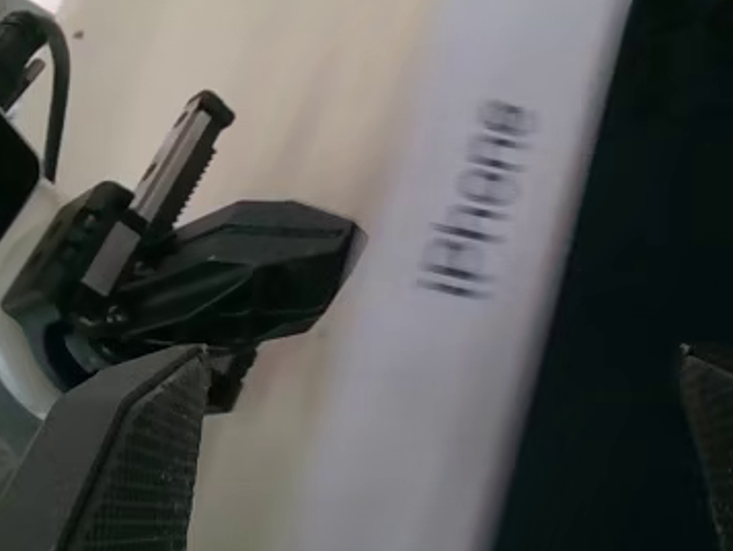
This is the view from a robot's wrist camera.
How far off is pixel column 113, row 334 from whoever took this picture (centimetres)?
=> 19.5
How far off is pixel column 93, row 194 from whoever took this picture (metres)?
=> 0.206
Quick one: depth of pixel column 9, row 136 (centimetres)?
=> 20.2
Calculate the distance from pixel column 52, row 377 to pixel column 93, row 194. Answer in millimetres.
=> 49
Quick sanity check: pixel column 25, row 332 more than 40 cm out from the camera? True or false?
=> false
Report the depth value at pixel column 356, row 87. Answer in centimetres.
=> 30.7
